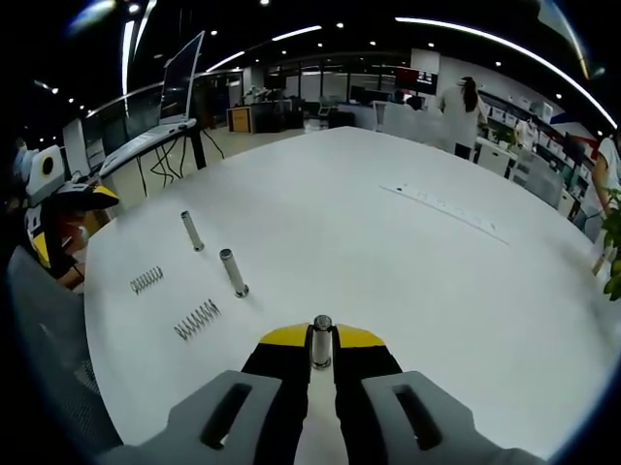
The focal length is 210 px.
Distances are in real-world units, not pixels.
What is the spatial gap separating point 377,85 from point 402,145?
5186 millimetres

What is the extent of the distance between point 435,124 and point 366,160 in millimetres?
825

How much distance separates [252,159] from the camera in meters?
0.54

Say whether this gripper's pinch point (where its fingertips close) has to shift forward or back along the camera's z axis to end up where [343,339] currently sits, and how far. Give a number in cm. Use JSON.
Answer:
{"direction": "back", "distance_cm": 3.6}

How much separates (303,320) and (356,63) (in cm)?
621.0

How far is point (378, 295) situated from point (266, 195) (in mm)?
267

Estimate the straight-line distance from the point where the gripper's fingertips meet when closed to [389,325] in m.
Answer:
0.09

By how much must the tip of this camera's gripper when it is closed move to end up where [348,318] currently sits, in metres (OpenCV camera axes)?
(0.024, 0.016, 0.058)

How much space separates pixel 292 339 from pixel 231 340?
108mm

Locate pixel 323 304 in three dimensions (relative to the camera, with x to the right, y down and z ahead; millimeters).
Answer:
(4, 68, 195)

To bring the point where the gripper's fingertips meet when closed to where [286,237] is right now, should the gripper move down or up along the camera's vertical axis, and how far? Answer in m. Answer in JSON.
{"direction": "up", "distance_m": 0.060}

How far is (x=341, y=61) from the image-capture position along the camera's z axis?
13.505ft

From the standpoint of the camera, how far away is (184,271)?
0.22m

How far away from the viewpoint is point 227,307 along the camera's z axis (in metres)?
0.19

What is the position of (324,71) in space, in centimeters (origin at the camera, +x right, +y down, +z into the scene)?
(15.2, -468.6, 442.6)

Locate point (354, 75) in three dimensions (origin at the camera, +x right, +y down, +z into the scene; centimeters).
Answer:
(96.6, -440.9, 426.7)

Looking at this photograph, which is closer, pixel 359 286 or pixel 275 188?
pixel 359 286

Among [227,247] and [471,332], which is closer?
[471,332]

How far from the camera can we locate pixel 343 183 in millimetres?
408

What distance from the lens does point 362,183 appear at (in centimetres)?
40.9

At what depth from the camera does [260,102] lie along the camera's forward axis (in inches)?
167.44

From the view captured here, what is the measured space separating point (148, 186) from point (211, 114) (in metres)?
3.83

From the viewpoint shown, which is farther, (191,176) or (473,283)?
(191,176)

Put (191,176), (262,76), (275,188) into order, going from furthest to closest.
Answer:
(262,76)
(191,176)
(275,188)

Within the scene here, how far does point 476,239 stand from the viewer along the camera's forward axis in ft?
0.91

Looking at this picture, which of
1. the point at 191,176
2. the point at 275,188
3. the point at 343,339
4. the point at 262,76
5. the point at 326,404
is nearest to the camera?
the point at 343,339

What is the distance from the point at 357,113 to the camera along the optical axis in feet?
13.03
